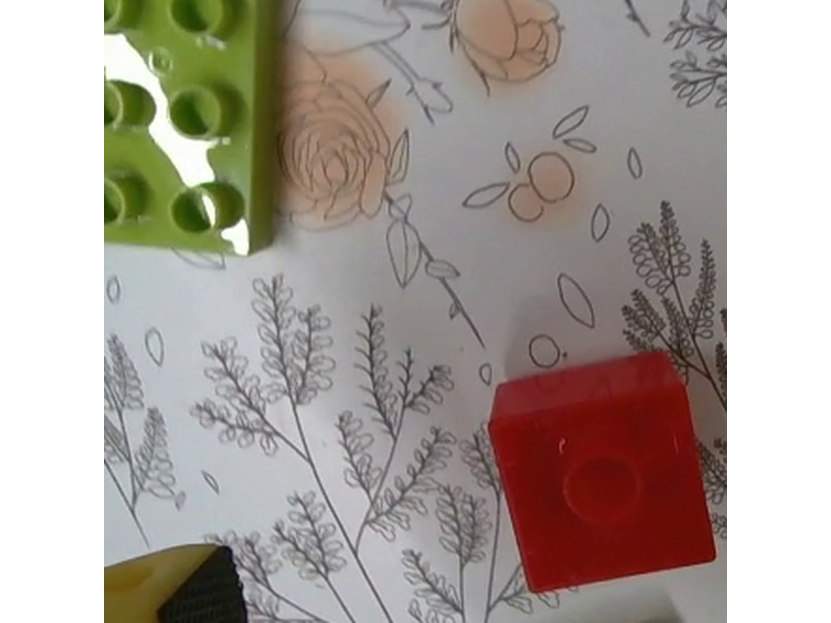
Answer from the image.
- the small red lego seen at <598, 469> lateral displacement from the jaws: 1.2 centimetres right.
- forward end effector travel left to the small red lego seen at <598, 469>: 2.6 centimetres.
